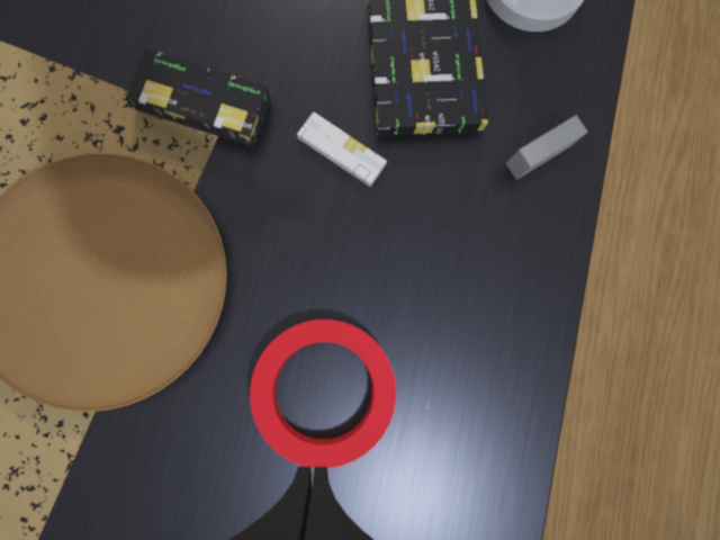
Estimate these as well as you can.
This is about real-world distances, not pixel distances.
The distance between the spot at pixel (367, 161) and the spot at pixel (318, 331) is 0.144 m.
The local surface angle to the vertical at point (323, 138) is 90 degrees.
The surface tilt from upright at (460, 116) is 90 degrees.
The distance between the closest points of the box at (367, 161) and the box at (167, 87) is 0.032 m.
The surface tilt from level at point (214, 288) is 23 degrees.
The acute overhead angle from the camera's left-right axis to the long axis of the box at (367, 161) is 34 degrees.
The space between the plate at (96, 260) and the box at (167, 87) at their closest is 0.041 m.
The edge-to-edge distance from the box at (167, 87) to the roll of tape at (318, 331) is 0.152 m.
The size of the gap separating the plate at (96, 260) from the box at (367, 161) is 0.095 m.
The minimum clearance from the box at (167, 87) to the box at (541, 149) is 0.205 m.
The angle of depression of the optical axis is 82 degrees.
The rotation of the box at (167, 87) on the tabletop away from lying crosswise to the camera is 17 degrees.
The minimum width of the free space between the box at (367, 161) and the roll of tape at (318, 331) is 0.115 m.
